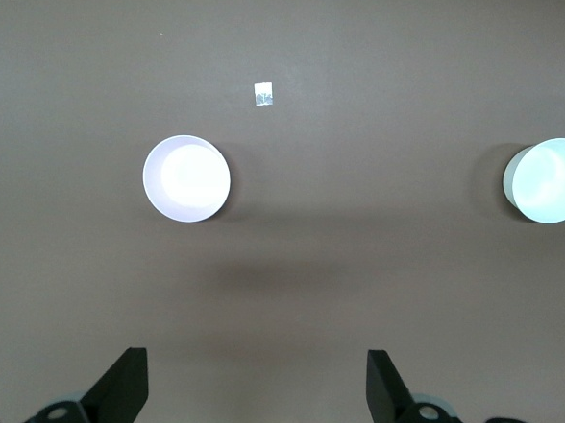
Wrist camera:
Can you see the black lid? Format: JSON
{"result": false}
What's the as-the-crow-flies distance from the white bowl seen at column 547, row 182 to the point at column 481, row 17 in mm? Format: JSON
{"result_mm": 259}
